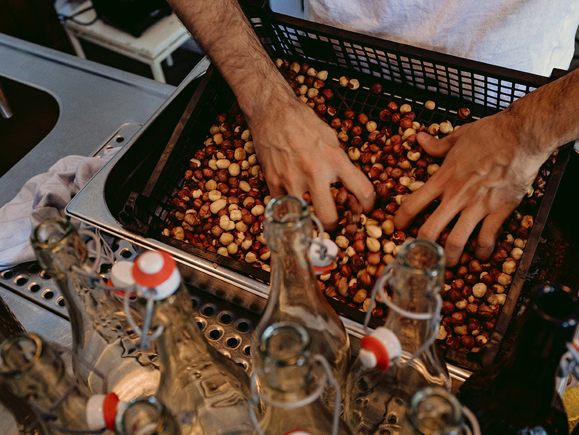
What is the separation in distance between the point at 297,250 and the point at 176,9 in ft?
2.82

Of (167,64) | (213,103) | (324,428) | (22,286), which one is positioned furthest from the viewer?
(167,64)

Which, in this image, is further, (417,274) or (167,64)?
(167,64)

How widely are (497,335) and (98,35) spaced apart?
7.63ft

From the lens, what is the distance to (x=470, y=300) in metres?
0.79

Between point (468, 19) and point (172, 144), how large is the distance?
73 centimetres

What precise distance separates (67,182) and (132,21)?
1.47 m

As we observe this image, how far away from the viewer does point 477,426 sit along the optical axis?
0.37m

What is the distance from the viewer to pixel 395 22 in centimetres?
118

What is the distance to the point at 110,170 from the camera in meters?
0.94

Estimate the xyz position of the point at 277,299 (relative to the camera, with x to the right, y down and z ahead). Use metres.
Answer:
(-0.01, 0.09, 0.54)

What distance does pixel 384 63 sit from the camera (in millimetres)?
1020

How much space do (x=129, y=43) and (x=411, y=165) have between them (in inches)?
69.8

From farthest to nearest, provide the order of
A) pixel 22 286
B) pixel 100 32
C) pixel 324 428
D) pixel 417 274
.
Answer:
1. pixel 100 32
2. pixel 22 286
3. pixel 324 428
4. pixel 417 274

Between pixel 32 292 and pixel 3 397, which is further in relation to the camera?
pixel 32 292

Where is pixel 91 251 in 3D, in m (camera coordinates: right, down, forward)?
(-0.37, 0.06, 0.89)

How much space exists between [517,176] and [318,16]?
28.3 inches

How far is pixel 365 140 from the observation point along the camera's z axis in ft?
3.30

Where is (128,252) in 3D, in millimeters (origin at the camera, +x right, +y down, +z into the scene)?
(-314, 67, 939)

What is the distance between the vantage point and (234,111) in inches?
42.2

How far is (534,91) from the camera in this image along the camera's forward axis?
82 cm

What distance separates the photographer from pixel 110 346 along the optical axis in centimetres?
59

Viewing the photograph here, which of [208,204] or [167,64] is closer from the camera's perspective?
[208,204]
